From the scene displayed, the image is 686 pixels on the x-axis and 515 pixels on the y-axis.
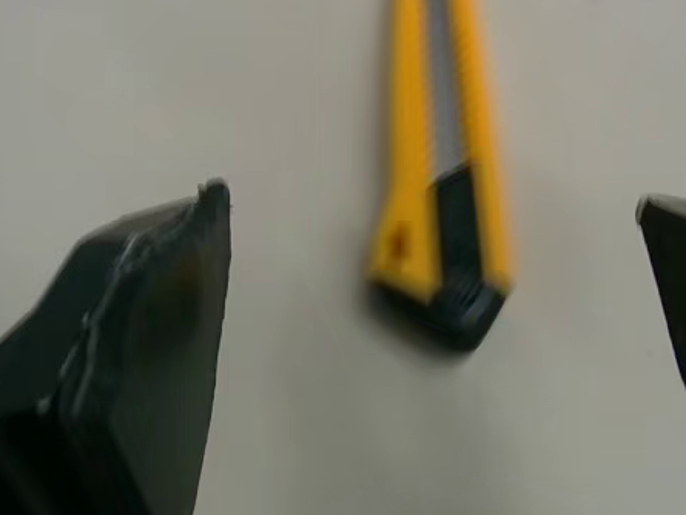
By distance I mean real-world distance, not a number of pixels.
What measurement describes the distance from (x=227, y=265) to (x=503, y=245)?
0.237 feet

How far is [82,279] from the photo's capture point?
2.58 inches

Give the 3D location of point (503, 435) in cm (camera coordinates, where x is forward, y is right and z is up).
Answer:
(12.5, 3.4, -3.8)

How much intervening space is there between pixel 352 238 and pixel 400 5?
0.081 m

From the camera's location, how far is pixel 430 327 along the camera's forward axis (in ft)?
0.455

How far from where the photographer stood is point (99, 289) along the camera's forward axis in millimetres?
64

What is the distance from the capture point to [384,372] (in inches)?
5.35

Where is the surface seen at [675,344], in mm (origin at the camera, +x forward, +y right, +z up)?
(83, 48, -13)

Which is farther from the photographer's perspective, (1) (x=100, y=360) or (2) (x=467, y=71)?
(2) (x=467, y=71)

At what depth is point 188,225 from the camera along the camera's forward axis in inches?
3.17

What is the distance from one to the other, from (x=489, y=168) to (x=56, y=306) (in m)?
0.115

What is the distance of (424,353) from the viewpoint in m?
0.138

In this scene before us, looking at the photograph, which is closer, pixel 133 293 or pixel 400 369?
pixel 133 293

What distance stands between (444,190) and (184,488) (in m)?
0.099

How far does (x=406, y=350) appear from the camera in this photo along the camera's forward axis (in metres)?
0.138

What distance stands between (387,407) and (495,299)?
0.114ft

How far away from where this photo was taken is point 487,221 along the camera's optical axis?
0.146 metres

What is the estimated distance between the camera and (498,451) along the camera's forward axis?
12.4 cm

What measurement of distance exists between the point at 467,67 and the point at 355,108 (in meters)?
0.035

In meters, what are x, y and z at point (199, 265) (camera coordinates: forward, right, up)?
(0.084, -0.019, -0.001)

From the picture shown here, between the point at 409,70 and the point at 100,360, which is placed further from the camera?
the point at 409,70
